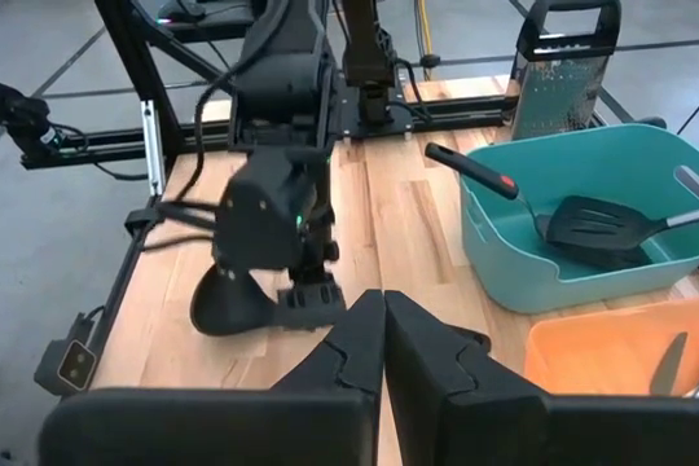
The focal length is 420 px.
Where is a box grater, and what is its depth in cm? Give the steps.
Location: (557, 73)
Opposite edges: (516, 59), (602, 77)
Apparent span = sqrt((602 - 516)^2 + (77 - 59)^2) = 88 px
True span ≈ 11.9 cm
Distance = focal length * true span / apparent span = 420 * 11.9 / 88 = 56.8 cm
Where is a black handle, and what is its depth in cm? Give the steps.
Location: (497, 181)
Opposite edges: (426, 145), (518, 193)
Apparent span = sqrt((518 - 426)^2 + (193 - 145)^2) = 104 px
True span ≈ 11.8 cm
Distance = focal length * true span / apparent span = 420 * 11.8 / 104 = 47.7 cm
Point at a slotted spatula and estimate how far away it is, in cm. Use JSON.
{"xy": [592, 224], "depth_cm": 50.2}
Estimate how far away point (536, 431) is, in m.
0.04
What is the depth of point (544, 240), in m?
0.50
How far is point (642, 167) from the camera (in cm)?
52.4
